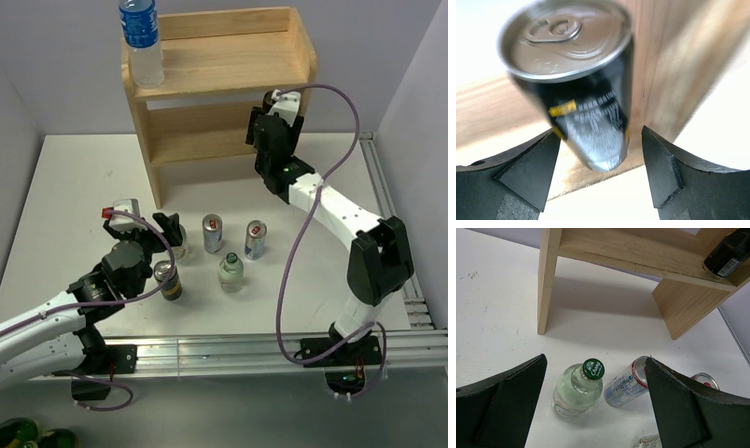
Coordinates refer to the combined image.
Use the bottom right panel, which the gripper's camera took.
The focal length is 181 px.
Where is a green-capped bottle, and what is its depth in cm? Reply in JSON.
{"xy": [579, 388], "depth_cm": 23.0}
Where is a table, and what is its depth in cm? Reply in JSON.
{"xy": [497, 319], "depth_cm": 37.9}
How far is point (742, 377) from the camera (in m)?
0.560
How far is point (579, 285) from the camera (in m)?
0.523
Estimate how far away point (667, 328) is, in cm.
55.9
